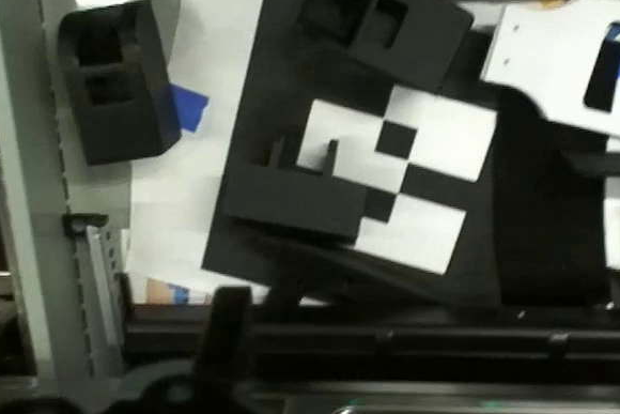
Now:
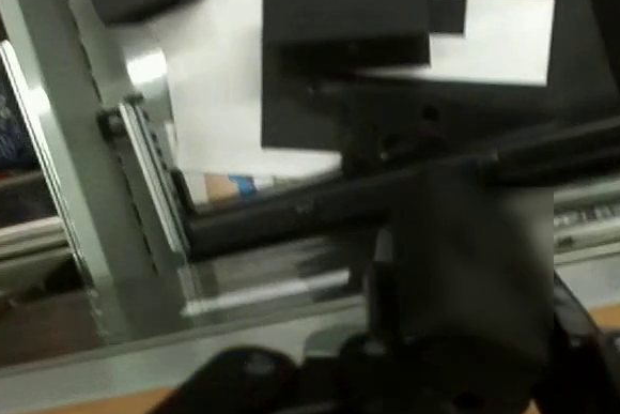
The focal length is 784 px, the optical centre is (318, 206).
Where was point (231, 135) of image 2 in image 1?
[177, 253]
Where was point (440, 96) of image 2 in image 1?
[359, 267]
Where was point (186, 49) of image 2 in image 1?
[153, 178]
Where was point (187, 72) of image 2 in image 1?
[149, 196]
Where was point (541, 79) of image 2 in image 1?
[441, 270]
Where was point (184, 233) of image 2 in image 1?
[121, 331]
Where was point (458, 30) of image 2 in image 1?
[384, 218]
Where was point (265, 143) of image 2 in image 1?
[205, 266]
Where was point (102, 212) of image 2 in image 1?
[53, 307]
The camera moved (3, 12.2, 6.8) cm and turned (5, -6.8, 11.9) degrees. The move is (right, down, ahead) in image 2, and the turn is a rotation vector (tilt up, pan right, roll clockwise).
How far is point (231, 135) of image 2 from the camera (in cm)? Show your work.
In image 1: (177, 253)
Lens distortion: small
Corrected for the turn = (177, 253) rotated by (-5, 6.8, -11.9) degrees = (290, 339)
Disparity in y = 339 - 135 = 204 px
Pixels from centre = 339 - 206 = 133 px
Depth = (focal length · move down - pixels from centre · move ahead) / disparity = (784 · 12.2 - 133 · 6.8) / 204 = (9564.8 - 904.4) / 204 = 8660.4 / 204 = 42.5 cm
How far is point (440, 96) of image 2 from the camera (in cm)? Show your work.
In image 1: (359, 267)
Lens distortion: small
Corrected for the turn = (359, 267) rotated by (-5, 6.8, -11.9) degrees = (473, 318)
Disparity in y = 318 - 96 = 222 px
Pixels from centre = 318 - 206 = 112 px
Depth = (focal length · move down - pixels from centre · move ahead) / disparity = (784 · 12.2 - 112 · 6.8) / 222 = (9564.8 - 761.6) / 222 = 8803.2 / 222 = 39.7 cm
